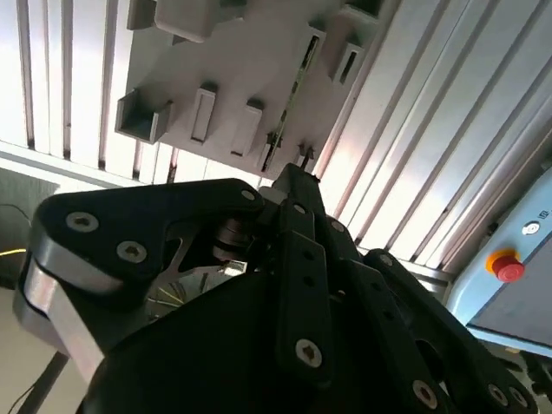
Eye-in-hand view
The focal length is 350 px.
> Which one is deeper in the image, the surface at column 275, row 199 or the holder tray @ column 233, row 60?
The holder tray @ column 233, row 60.
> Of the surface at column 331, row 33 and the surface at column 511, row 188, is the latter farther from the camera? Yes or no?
Yes.
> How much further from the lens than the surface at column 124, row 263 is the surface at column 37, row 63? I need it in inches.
Approx. 10.3 in.
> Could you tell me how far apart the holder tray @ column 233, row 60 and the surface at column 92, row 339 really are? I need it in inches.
Approx. 11.8 in.
